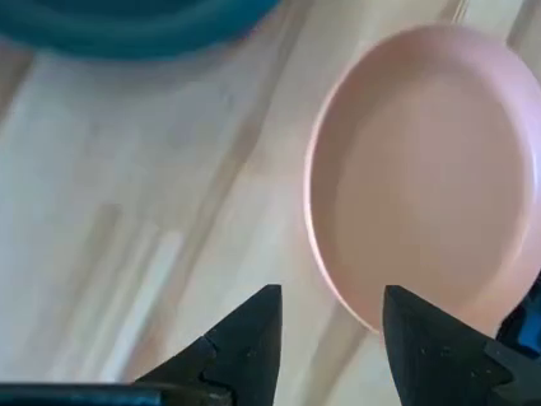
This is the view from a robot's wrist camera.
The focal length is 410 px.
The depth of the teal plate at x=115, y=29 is 0.164 meters.
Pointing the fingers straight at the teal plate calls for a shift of 0.085 meters to the left and 0.076 meters up.
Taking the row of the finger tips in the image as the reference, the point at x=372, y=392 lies below it.
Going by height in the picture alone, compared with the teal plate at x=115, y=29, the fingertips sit lower.
